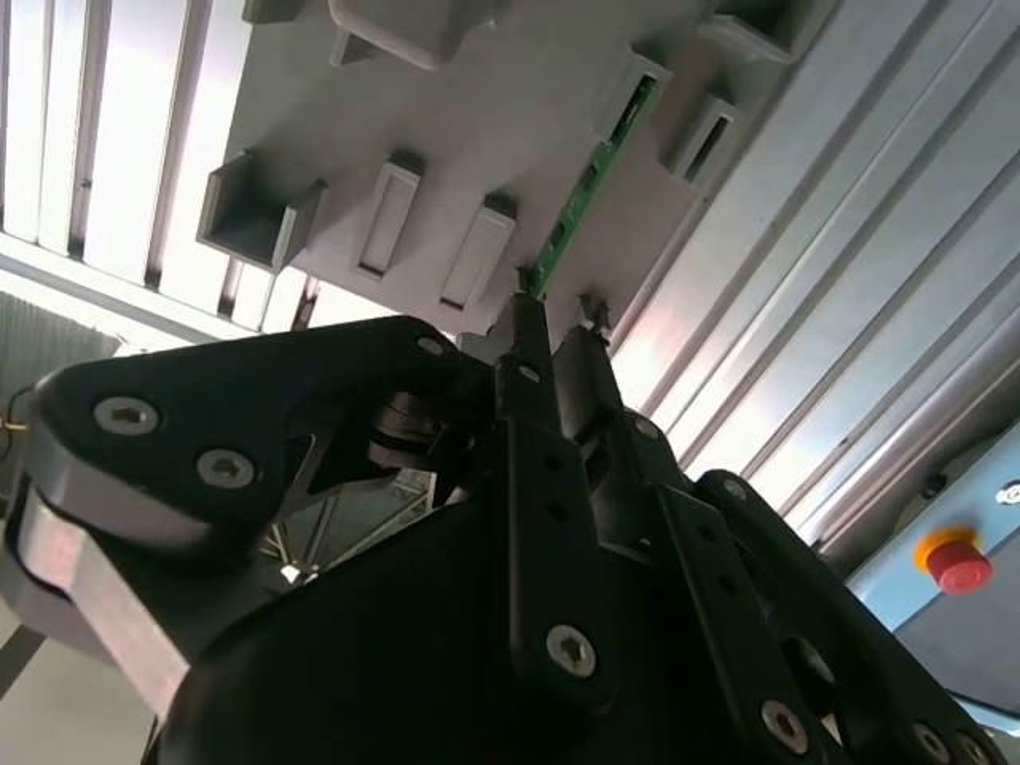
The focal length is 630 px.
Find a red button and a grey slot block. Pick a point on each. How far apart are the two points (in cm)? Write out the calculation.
Red button: pixel (958, 566), depth ≈ 34.4 cm
Grey slot block: pixel (490, 231), depth ≈ 29.6 cm
Offset across the image ≈ 30.9 cm
Depth offset = 34.4 - 29.6 = 4.8 cm
Total distance = √(offset across the image² + depth offset²) = √(30.9² + 4.8²) = 31.3 cm
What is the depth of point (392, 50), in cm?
14.4
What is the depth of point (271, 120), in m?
0.282
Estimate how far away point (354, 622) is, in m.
0.066
